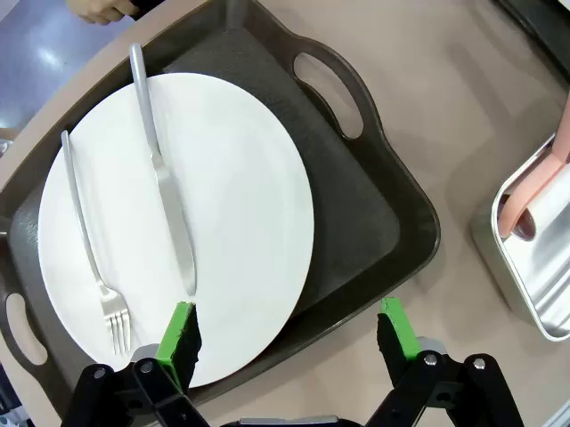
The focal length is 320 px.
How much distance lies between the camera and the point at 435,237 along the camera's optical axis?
0.199 m

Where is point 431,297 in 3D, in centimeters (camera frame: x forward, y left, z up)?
(22.3, -11.2, -6.0)

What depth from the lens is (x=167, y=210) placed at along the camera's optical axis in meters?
0.237

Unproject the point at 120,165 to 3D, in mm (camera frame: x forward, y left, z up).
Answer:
(246, 137, 44)

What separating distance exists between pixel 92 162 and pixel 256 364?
217mm

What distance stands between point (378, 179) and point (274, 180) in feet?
0.248

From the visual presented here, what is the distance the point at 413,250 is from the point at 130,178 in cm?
22.6

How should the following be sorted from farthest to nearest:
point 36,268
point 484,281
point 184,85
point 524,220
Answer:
point 36,268 > point 184,85 > point 484,281 > point 524,220

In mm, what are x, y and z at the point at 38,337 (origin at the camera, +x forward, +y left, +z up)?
(255, 259, -126)

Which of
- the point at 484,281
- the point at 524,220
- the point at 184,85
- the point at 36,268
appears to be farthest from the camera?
the point at 36,268

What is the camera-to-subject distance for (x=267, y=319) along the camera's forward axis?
21.4 centimetres

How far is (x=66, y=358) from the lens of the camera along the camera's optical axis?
249 millimetres

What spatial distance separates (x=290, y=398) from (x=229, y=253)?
0.125 m

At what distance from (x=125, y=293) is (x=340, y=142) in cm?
21.1

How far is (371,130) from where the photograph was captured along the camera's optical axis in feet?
0.707

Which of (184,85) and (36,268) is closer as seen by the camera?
(184,85)

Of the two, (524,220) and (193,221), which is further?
(193,221)

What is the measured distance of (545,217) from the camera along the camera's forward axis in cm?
17.6

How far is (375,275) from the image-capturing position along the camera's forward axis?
21.9 cm

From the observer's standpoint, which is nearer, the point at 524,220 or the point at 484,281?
the point at 524,220

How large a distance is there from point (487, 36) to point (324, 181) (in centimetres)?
22.8

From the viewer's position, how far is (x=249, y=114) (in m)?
0.230

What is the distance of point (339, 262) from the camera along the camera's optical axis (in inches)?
9.11
